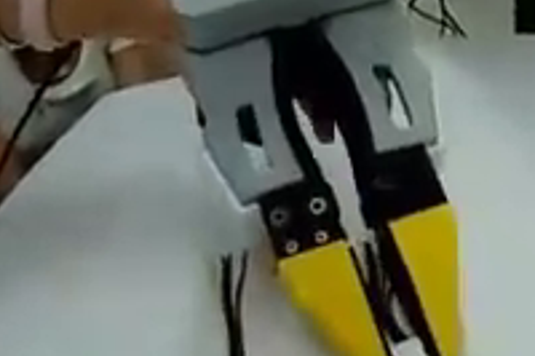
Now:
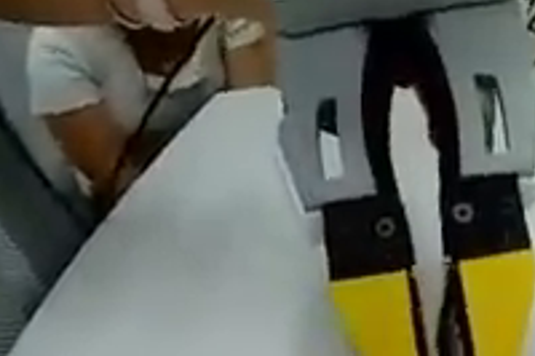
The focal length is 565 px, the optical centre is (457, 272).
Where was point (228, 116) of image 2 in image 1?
[120, 115]
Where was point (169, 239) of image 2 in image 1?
[54, 234]
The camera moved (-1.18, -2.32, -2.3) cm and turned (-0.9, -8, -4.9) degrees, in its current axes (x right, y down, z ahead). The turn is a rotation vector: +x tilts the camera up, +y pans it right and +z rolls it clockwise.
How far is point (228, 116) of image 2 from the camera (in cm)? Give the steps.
Same point in image 1: (120, 115)
Lens distortion: too large to triangulate
Depth ≈ 47.9 cm
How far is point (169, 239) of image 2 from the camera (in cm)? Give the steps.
Same point in image 1: (54, 234)
Lens distortion: too large to triangulate
Depth ≈ 30.9 cm
